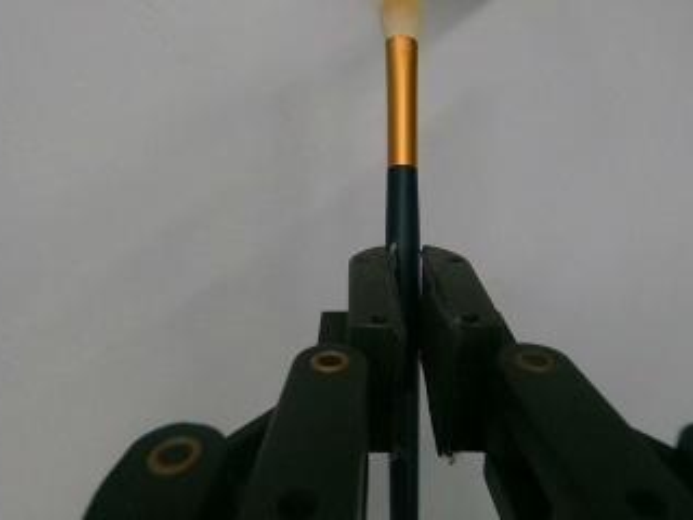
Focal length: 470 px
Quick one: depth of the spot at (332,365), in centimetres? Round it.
7 centimetres.
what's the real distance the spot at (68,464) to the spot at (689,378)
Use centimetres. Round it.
19 centimetres.
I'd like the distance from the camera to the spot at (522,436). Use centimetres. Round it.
6 centimetres.
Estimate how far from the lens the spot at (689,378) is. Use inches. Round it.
6 inches.
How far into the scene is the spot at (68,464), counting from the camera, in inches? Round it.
6 inches.
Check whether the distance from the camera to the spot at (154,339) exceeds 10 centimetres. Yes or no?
Yes.
